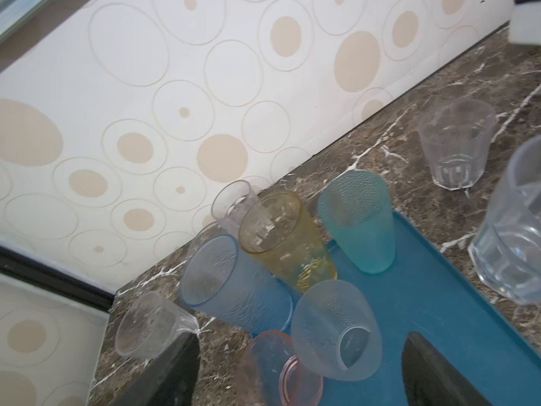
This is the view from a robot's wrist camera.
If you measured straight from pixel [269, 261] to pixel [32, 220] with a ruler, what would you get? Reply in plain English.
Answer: Going straight from pixel [269, 261] to pixel [32, 220] covers 526 mm.
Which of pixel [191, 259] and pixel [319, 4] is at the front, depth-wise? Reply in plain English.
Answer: Of pixel [191, 259] and pixel [319, 4], nearest the camera position is pixel [191, 259].
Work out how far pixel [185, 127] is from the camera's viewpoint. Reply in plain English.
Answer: Seen from the camera, pixel [185, 127] lies at a depth of 505 mm.
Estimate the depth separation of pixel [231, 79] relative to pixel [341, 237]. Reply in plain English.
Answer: The extra depth of pixel [231, 79] over pixel [341, 237] is 200 mm.
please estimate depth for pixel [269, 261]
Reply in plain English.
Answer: The z-distance from the camera to pixel [269, 261] is 267 mm.
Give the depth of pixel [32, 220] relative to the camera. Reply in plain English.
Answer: The depth at pixel [32, 220] is 539 mm.
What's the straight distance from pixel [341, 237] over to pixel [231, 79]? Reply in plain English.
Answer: The vector from pixel [341, 237] to pixel [231, 79] has a length of 350 mm.
